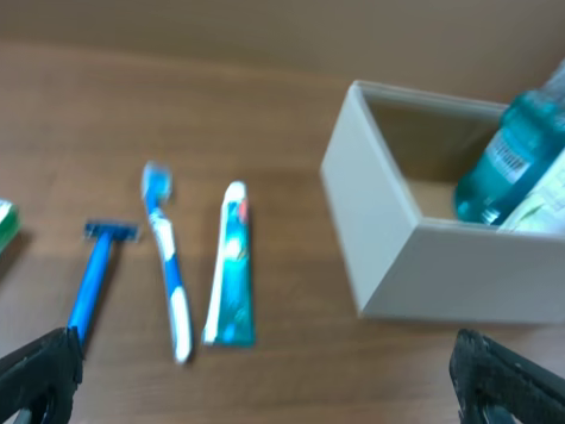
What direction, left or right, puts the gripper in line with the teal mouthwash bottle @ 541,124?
Right
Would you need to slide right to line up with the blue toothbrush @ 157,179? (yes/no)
No
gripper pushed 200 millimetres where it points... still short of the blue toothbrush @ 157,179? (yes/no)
Yes
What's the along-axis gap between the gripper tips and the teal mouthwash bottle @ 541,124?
Approximately 244 millimetres
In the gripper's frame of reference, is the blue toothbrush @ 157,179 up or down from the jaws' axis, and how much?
Down 57 millimetres
